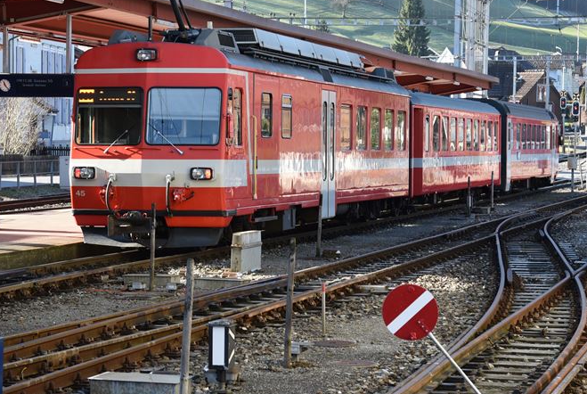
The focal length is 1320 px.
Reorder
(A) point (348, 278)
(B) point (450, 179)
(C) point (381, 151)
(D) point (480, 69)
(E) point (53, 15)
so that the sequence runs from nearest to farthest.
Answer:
1. (A) point (348, 278)
2. (E) point (53, 15)
3. (C) point (381, 151)
4. (B) point (450, 179)
5. (D) point (480, 69)

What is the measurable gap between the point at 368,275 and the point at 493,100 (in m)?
27.2

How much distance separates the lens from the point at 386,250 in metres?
22.8

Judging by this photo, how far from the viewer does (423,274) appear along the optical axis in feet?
65.8

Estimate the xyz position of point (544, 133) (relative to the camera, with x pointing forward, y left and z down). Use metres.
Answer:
(52.64, -9.94, -2.52)

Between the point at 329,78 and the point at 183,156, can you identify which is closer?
the point at 183,156

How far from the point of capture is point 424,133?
32.9 m

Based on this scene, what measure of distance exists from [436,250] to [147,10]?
7188mm

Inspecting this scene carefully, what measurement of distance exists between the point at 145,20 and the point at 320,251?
7.98 metres

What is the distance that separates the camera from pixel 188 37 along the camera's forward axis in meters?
20.8

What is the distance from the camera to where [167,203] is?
65.6ft

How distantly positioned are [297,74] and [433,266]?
4.16 m

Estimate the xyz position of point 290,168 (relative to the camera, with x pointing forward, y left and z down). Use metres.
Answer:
(22.92, 0.05, -0.49)

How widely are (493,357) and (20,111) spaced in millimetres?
41662

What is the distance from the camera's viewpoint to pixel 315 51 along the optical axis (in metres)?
25.0

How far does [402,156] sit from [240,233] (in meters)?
12.8

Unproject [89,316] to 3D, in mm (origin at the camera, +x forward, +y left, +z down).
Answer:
(14962, 2324, 1356)

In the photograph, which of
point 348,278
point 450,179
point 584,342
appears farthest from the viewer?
point 450,179

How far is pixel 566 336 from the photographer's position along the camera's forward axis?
14.2m

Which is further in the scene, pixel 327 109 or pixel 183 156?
pixel 327 109

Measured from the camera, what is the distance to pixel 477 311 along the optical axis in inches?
637

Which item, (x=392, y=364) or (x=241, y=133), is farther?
(x=241, y=133)

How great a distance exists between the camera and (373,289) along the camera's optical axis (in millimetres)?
17881
